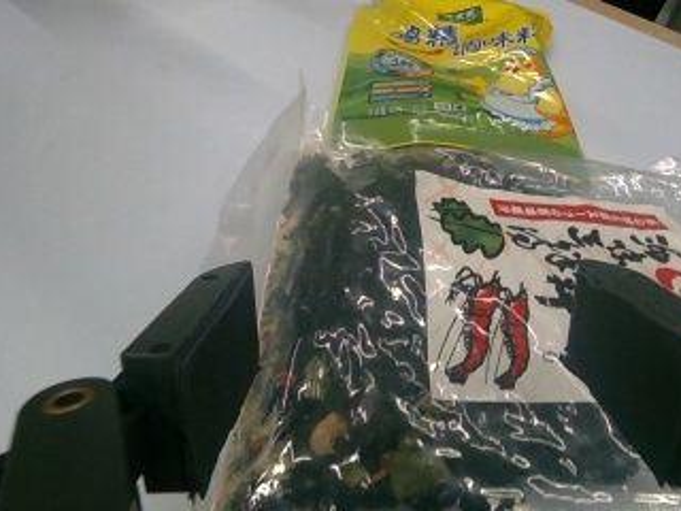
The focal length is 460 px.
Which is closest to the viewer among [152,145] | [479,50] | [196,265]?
[196,265]

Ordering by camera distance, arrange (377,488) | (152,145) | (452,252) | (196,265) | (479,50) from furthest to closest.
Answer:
(479,50), (152,145), (196,265), (452,252), (377,488)

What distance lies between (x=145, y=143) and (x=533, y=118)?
0.672 feet

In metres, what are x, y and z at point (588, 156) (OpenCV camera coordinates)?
(0.149, -0.059, 0.266)

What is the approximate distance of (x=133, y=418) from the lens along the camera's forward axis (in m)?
0.064

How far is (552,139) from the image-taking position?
0.240 m

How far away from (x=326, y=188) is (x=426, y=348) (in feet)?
0.265

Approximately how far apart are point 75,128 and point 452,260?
0.680 ft

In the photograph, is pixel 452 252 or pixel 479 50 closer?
pixel 452 252

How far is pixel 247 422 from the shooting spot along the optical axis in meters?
0.143

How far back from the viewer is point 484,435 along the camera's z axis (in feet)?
0.440

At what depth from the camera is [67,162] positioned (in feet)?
0.765

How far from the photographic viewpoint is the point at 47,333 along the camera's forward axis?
0.177m

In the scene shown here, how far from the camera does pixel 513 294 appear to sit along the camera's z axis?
158 millimetres

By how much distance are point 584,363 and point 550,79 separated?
0.227m

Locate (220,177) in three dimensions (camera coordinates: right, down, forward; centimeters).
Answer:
(-5.9, -3.8, 23.3)

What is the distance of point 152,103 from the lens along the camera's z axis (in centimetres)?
26.7

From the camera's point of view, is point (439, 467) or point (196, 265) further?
point (196, 265)

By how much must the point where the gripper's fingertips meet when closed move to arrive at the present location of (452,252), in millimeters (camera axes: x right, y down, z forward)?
(24, -8, 57)

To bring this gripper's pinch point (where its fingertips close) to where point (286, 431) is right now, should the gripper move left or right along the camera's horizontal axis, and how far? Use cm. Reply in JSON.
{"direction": "left", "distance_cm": 3.3}

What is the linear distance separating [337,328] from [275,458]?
43mm

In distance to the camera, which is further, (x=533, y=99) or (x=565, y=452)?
(x=533, y=99)

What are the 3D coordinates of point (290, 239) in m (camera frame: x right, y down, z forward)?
(-0.019, -0.006, 0.186)

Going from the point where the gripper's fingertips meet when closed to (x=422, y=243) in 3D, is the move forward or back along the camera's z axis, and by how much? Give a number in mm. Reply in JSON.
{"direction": "forward", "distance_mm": 58}

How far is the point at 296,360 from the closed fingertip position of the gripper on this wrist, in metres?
0.055

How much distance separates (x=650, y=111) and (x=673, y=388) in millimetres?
309

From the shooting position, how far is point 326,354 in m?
0.148
